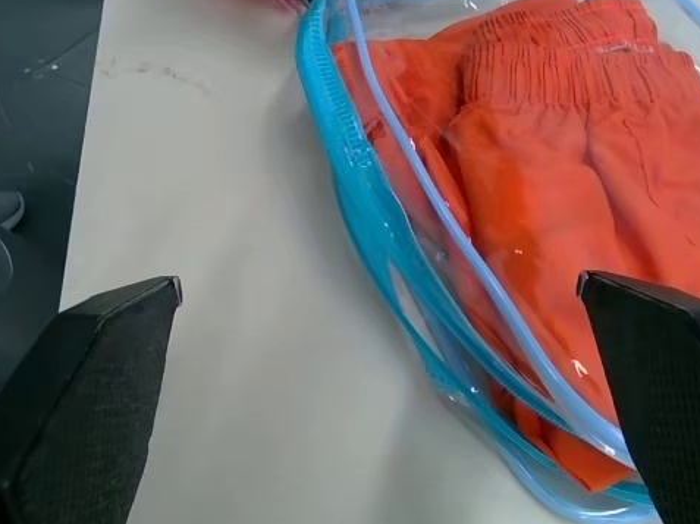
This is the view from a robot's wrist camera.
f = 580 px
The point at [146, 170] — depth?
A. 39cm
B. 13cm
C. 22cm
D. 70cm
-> C.
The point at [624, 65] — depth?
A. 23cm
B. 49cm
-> A.
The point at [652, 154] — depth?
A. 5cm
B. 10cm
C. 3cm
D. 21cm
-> D.
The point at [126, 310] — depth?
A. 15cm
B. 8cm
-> B.
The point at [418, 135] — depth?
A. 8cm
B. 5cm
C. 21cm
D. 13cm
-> C.
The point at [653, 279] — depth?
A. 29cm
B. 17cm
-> B.
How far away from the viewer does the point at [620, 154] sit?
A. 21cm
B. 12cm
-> A.
